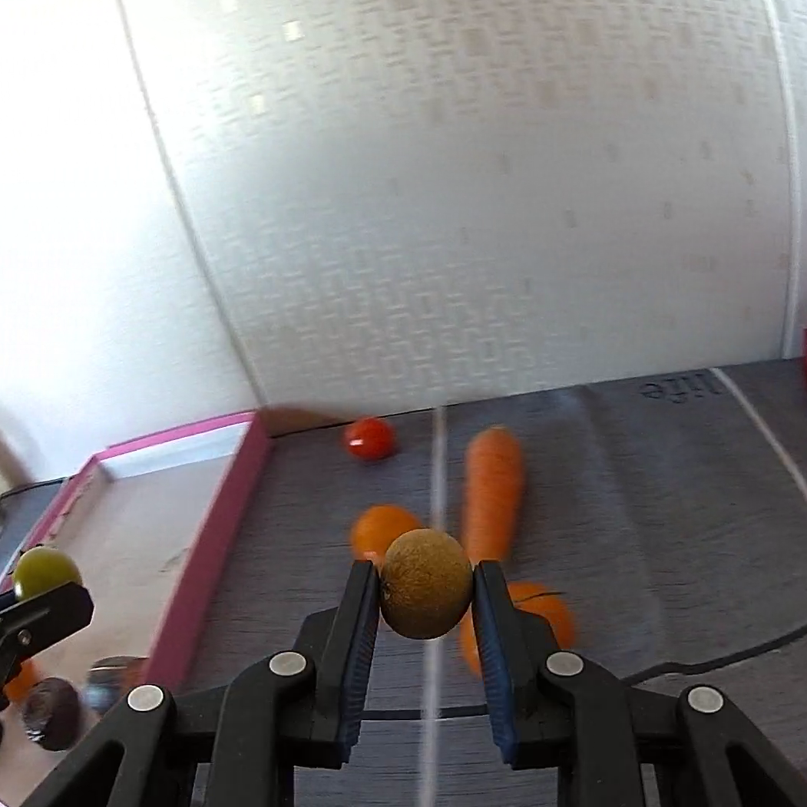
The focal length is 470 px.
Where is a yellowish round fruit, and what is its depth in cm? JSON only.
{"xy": [428, 575], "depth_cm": 11.0}
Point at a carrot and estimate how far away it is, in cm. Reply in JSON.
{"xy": [496, 457], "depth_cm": 22.8}
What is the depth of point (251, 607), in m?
0.218
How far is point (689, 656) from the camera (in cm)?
14.5
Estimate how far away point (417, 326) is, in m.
0.288
